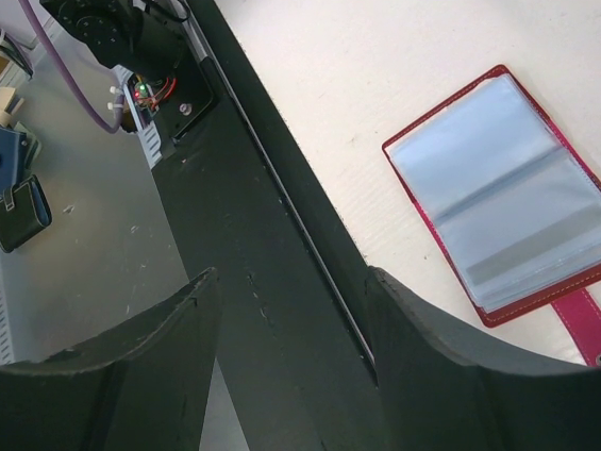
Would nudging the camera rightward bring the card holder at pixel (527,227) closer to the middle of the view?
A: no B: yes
B
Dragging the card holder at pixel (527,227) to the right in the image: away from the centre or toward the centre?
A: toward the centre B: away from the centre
B
